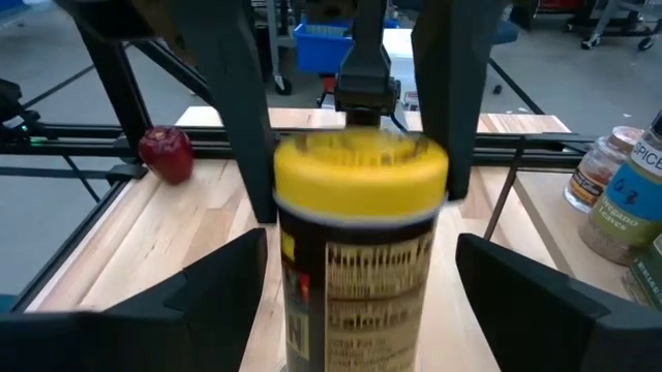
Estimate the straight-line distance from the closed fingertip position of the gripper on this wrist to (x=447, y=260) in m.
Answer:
0.329

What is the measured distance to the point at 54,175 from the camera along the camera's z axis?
5.718 feet

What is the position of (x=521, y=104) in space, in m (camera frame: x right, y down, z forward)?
(1.366, -0.607, 2.413)

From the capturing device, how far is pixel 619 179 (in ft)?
0.674

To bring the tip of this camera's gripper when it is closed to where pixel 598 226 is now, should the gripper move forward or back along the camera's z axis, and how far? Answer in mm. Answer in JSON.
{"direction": "forward", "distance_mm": 112}

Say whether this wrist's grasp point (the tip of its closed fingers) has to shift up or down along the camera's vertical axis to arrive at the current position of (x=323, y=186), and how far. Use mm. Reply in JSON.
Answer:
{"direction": "up", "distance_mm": 19}

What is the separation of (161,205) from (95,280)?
130mm

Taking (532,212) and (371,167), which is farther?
(532,212)

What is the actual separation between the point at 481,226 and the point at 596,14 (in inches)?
171.55

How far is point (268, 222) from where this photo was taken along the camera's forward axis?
0.096 meters

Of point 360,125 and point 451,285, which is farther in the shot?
point 360,125

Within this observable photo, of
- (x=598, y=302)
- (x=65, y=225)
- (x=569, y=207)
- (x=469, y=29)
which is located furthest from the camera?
(x=65, y=225)

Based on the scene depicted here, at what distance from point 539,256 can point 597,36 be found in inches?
159.96

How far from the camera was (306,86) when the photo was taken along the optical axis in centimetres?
252.1

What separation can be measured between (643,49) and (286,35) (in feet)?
11.648

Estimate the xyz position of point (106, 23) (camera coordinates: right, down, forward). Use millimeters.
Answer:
(-84, -61, 123)

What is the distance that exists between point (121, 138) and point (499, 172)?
0.626 metres

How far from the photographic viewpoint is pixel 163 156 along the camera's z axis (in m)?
0.473

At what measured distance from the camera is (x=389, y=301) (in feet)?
0.297

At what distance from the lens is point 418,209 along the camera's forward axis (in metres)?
0.082

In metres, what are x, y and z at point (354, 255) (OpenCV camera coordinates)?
(0.005, 0.017, 0.084)

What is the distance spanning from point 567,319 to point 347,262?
47 mm

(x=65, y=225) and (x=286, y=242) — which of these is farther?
(x=65, y=225)

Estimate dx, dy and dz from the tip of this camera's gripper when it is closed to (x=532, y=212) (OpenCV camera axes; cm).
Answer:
(14.9, 0.1, 15.8)

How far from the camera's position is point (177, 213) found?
1.526 ft

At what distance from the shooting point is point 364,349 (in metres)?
0.095

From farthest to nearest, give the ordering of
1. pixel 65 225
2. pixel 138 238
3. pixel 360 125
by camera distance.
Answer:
1. pixel 65 225
2. pixel 360 125
3. pixel 138 238
